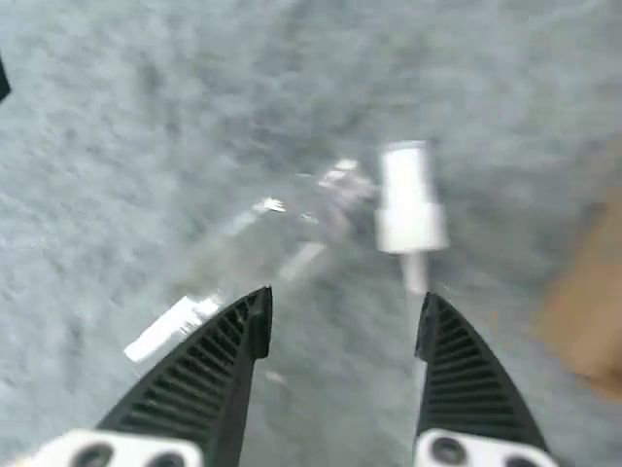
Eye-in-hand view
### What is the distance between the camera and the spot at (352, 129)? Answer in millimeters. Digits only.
184

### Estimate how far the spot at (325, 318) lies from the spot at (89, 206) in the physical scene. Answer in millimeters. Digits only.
122

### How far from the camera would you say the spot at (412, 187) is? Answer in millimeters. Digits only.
174

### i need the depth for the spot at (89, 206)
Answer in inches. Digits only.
8.1

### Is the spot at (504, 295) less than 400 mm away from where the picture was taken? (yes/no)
yes

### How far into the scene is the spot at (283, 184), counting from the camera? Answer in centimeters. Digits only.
19.0

